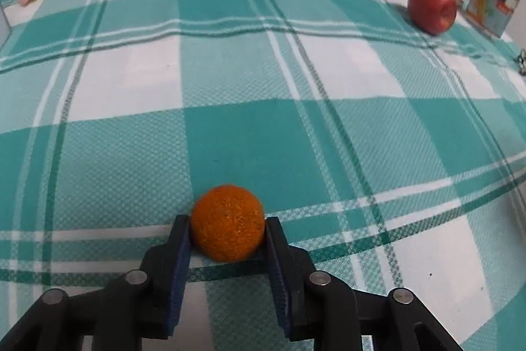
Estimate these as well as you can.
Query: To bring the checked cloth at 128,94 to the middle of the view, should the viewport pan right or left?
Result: left
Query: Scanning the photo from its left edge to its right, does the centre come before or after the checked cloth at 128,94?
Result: after
